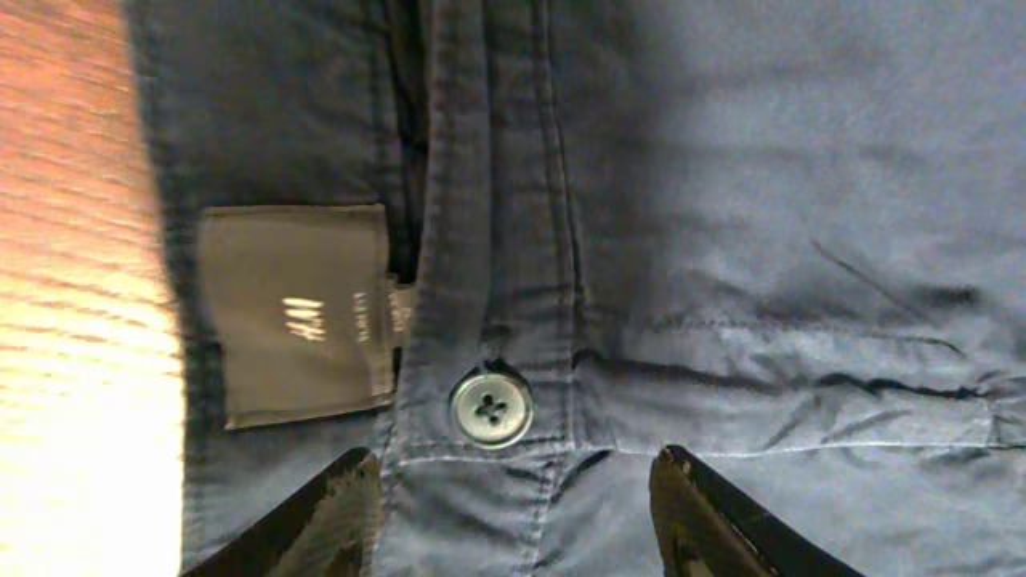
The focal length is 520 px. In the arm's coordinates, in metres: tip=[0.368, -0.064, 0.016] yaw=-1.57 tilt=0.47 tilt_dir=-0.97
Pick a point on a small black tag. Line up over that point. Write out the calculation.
Small black tag: pixel (294, 258)
Where the gripper would land: (476, 427)
Gap right in the image ≈ -0.035 m
Gap up in the image ≈ 0.039 m
Image right, in the arm's axes = (cos(yaw), sin(yaw)) = (cos(-1.57), sin(-1.57)) = (0.001, -1.000)
Image up, in the arm's axes = (-sin(yaw), cos(yaw)) = (1.000, 0.001)
Move = gap right × image right + gap up × image up = -0.035 × (0.001, -1.000) + 0.039 × (1.000, 0.001) = (0.039, 0.035) m
Target = tip + move = (0.368, -0.064) + (0.039, 0.035) = (0.407, -0.029) m
Length of the move = √(0.039² + 0.035²) = 0.052 m
Already lined up (within 0.02 m)? 0.052 ≥ 0.02, so no
